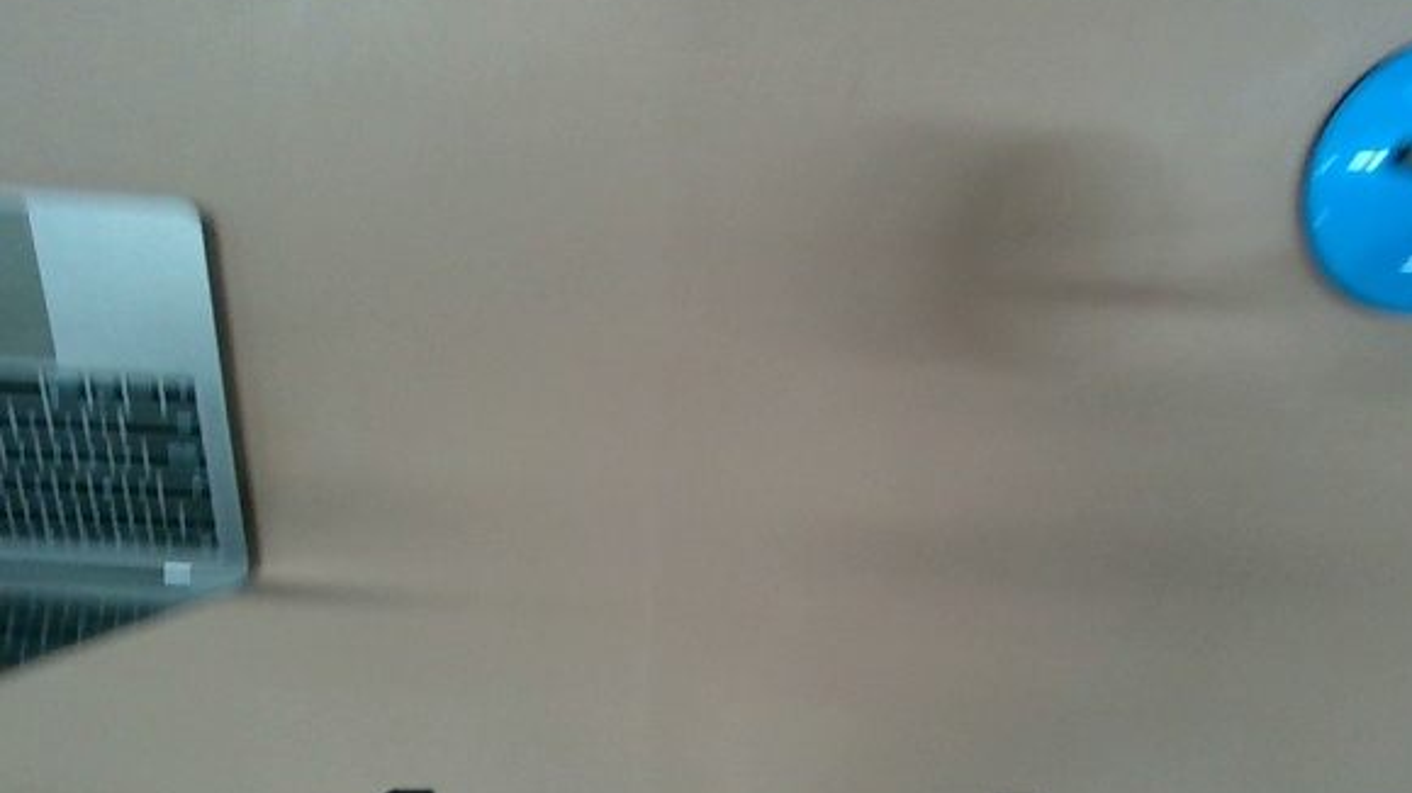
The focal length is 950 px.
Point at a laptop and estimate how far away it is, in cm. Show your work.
Pixel: (122, 495)
Endpoints: (125, 195), (125, 623)
Span in the image = 623 - 195 = 428 px
Real span ~ 23.1 cm
Distance from the camera = focal length * real span / span in the image = 950 * 23.1 / 428 = 51.3 cm
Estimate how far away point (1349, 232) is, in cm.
48.3
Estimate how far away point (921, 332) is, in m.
0.512
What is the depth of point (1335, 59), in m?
0.469
